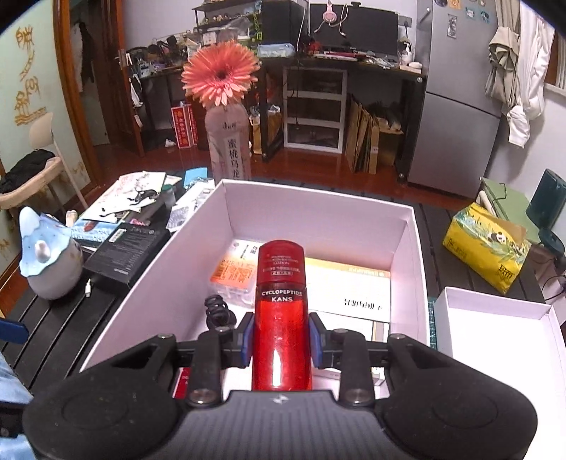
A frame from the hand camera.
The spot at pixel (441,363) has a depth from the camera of 6.7 cm.
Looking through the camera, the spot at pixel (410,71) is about 104.9 cm away.
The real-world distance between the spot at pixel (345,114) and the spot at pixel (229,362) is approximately 189.4 cm.
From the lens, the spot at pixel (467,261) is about 32.6 cm away.
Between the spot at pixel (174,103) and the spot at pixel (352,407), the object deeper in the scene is the spot at pixel (174,103).
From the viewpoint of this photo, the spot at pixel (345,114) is 160.8 cm away.
